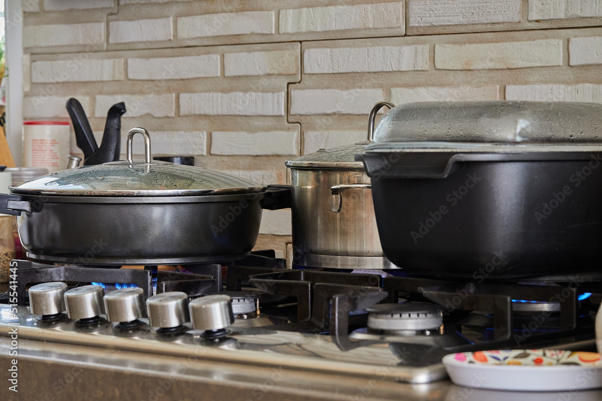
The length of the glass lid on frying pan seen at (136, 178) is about 0.29 m.
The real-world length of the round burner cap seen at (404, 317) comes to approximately 0.07 m.
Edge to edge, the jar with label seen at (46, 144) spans 0.08 m.
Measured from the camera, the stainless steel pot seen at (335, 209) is 1.29 m away.
